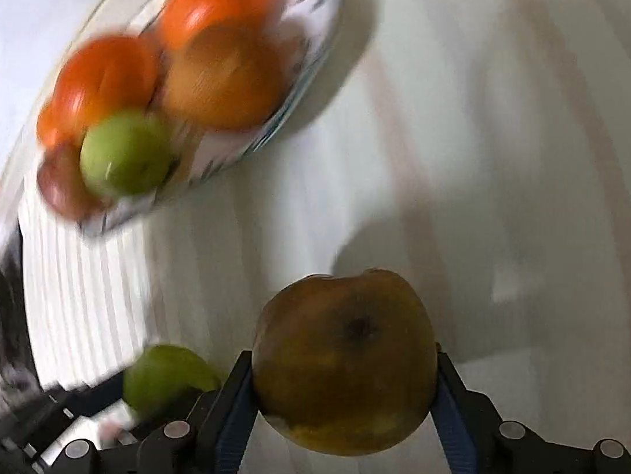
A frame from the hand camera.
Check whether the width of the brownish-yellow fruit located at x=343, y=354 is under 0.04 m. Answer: Nope.
